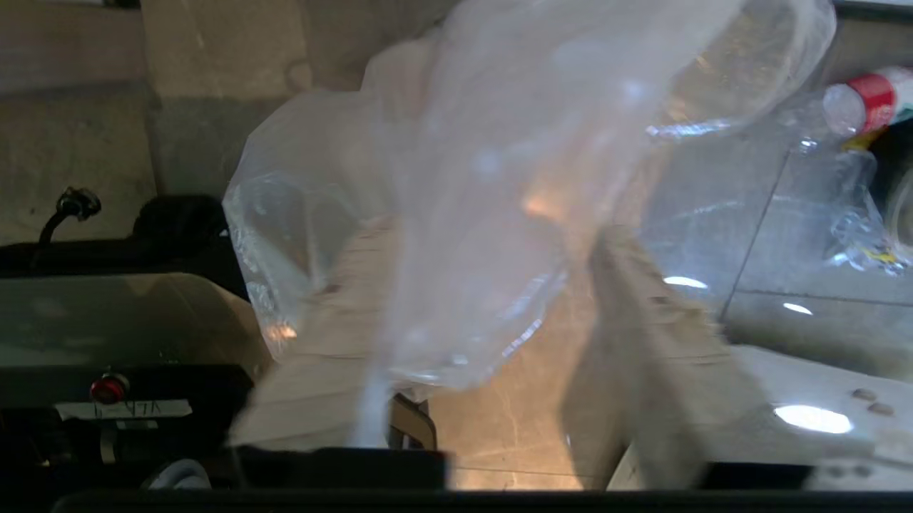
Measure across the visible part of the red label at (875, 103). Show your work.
Physical span ≈ 6.4 cm
Edge pixels: (867, 75), (883, 126)
Span in the image = √((883 - 867)² + (126 - 75)²) = 53 px
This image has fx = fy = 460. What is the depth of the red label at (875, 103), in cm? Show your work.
Depth = focal length · physical span / span in the image = 460 · 6.4 / 53 = 55.5 cm
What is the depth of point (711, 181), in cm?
60.4
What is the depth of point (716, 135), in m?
0.578
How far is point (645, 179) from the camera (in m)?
0.599
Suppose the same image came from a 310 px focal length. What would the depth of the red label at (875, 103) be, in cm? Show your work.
Depth = focal length · physical span / span in the image = 310 · 6.4 / 53 = 37.4 cm
